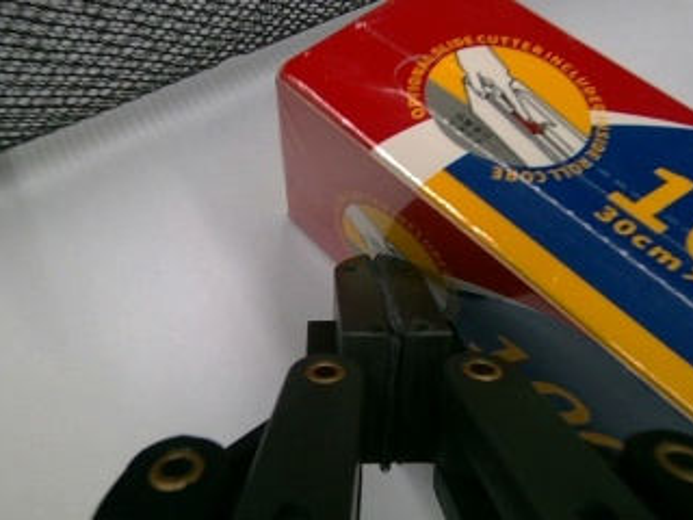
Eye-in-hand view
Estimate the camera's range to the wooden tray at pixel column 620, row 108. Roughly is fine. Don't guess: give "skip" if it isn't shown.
skip
From the spot at pixel column 7, row 490, how far is the spot at pixel column 434, row 349? Roughly is fine.
10 cm
Find the real distance, not the image one, between the spot at pixel column 490, row 213 and the spot at pixel column 334, row 375. Roughly is fine.
4 cm
So which is further, the box at pixel column 570, row 163 or the spot at pixel column 46, row 131? Don't guess: give "skip" if it isn't shown.
the spot at pixel column 46, row 131
